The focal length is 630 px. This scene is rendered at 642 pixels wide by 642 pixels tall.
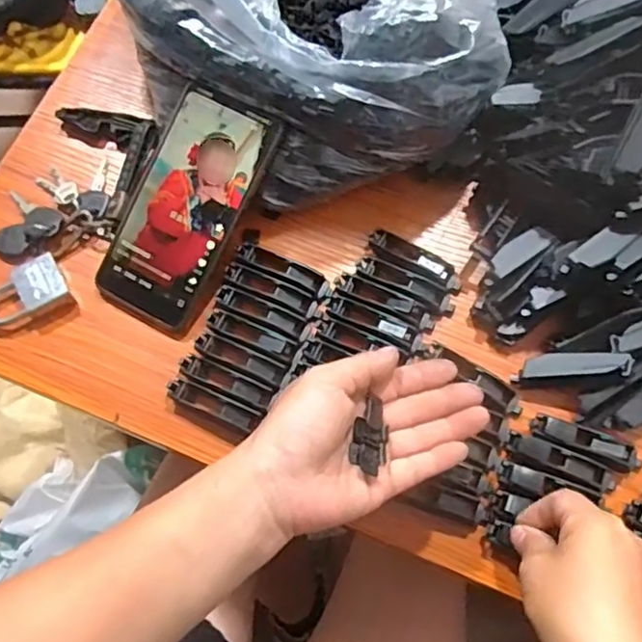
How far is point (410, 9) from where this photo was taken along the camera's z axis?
0.404m

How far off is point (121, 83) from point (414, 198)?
0.271 m

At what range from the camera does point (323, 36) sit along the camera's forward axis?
46.6 centimetres

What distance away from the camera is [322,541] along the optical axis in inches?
33.77

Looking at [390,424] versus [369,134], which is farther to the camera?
[369,134]

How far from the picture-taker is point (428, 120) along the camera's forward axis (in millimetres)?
426

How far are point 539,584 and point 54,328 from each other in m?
0.358

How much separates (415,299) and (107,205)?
0.243 m

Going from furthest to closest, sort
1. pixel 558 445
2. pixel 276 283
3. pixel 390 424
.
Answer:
pixel 276 283 > pixel 558 445 > pixel 390 424

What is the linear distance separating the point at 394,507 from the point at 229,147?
27.4 cm

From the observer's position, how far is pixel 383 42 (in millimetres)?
407

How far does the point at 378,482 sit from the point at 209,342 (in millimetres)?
163

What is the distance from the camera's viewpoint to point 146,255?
17.86 inches

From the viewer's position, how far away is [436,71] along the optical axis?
1.310 feet

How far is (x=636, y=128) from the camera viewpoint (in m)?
0.397

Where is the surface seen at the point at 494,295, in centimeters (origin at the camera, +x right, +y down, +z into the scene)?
(12.0, -1.8, 44.5)

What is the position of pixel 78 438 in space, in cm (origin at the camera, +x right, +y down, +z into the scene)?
(-33.7, 16.2, 86.8)

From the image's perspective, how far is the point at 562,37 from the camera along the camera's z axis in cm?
47.8

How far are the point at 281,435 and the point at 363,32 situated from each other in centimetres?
26.3

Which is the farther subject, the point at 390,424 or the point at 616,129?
the point at 616,129

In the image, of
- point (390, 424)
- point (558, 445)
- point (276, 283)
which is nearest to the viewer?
point (390, 424)

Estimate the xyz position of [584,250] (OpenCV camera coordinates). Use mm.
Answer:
(169, -46, 412)
